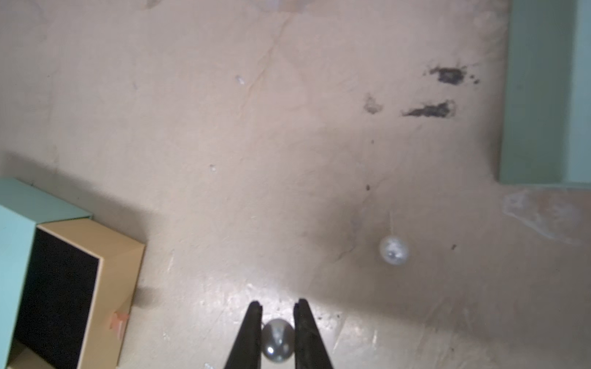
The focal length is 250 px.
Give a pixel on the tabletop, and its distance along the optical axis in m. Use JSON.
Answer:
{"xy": [233, 153], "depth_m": 0.149}

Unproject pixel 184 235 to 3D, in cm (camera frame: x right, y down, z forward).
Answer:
(-7.3, 3.1, 15.5)

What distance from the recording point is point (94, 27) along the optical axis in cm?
17.0

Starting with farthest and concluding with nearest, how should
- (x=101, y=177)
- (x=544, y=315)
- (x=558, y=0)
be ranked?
(x=101, y=177)
(x=544, y=315)
(x=558, y=0)

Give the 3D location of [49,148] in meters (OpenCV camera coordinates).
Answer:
(-0.194, -0.026, 0.177)

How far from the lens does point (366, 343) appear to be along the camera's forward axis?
13.5 cm

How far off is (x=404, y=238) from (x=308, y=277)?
0.054 metres

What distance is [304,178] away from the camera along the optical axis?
5.56 inches

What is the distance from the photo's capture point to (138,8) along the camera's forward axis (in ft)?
0.536

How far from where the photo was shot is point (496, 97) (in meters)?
0.124

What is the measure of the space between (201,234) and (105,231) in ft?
0.227

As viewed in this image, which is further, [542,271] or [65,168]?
[65,168]

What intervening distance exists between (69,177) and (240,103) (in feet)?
0.482

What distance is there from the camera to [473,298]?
0.127m

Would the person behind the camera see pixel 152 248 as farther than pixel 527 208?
Yes

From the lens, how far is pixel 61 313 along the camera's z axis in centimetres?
14.4

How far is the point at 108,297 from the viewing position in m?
0.139

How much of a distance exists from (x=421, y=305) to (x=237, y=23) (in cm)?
18.2
